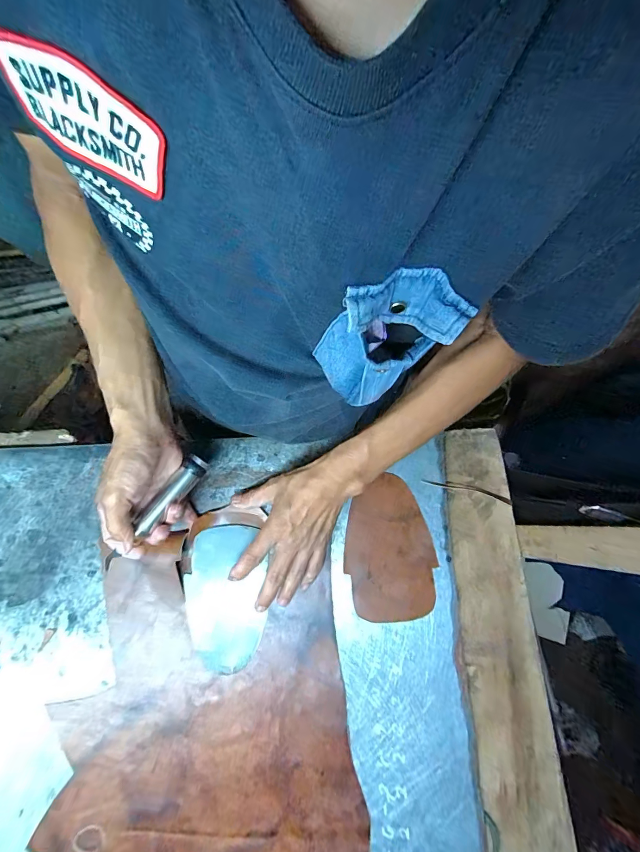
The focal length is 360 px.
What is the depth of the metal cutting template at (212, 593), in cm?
41.8
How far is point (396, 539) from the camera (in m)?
0.431
